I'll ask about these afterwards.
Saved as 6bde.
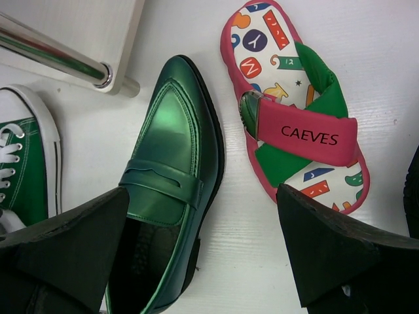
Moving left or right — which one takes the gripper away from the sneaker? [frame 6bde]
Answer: Right
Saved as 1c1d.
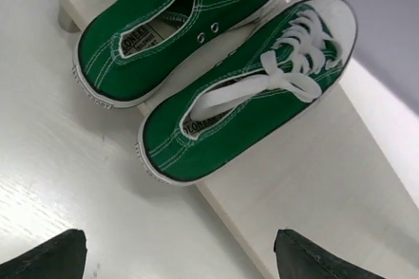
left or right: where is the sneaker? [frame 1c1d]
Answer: Right
